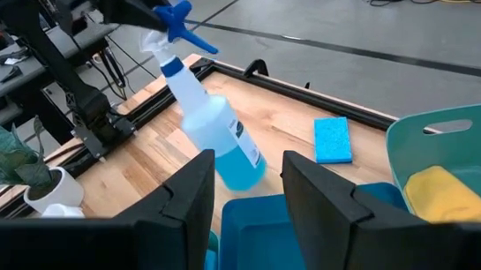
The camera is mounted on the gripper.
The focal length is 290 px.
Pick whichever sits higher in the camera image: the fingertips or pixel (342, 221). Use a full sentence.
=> The fingertips are higher in the camera image.
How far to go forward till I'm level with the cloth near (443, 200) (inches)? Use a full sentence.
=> For the fingertips to be even with the cloth near (443, 200), the arm must advance 10 inches.
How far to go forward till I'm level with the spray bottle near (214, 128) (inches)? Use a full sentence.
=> For the fingertips to be even with the spray bottle near (214, 128), the arm must advance 12 inches.
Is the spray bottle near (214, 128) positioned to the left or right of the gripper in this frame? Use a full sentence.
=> To line up with the spray bottle near (214, 128), the gripper must shift left.
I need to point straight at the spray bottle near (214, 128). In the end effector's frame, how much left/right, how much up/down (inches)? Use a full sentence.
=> The alignment correction needed for the spray bottle near (214, 128) in gripper coordinates is 1 inch left and 5 inches down.
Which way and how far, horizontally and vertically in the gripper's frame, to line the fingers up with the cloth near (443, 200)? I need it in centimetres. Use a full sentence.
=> To line the gripper up with the cloth near (443, 200) in its own frame, it should move 30 centimetres right and 21 centimetres down.
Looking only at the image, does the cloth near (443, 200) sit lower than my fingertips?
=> Yes.
